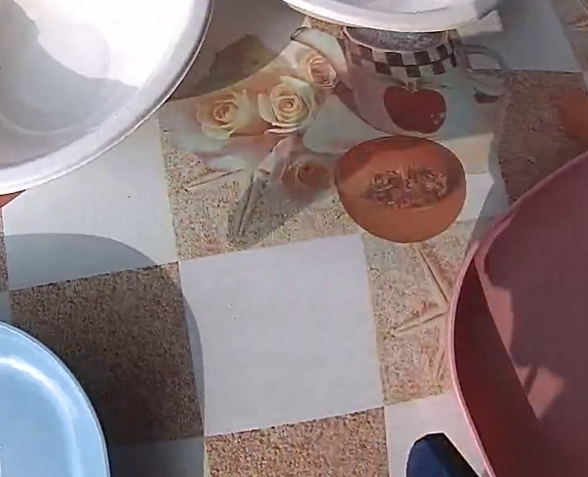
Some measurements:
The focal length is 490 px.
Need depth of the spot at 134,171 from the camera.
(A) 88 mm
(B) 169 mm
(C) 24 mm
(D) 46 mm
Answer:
(B) 169 mm
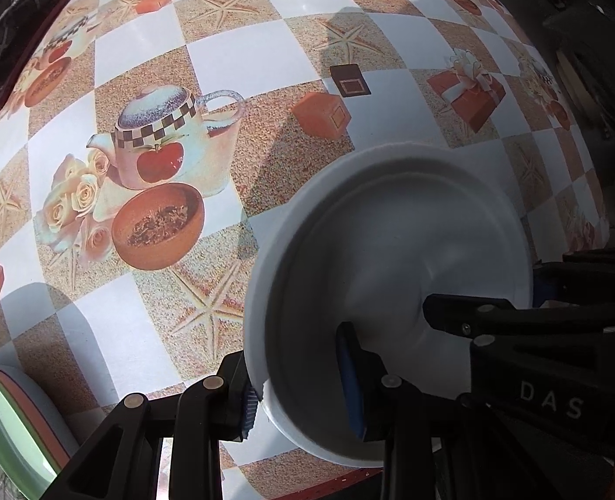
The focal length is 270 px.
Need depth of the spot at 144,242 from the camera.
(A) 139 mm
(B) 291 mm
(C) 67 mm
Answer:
(A) 139 mm
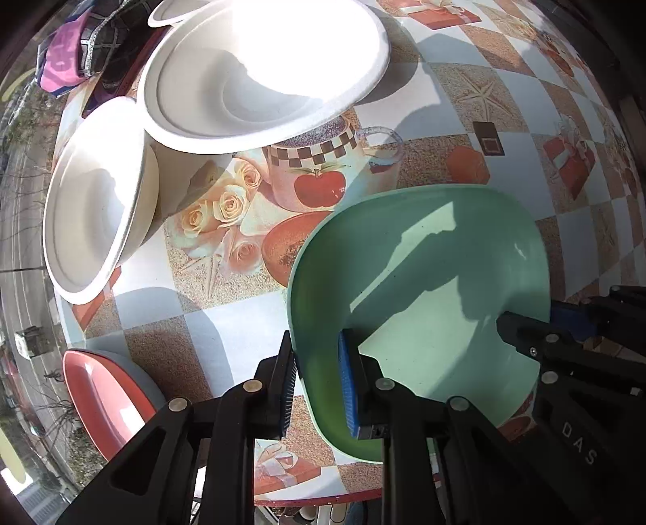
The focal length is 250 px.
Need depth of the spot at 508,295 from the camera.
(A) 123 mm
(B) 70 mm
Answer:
(A) 123 mm
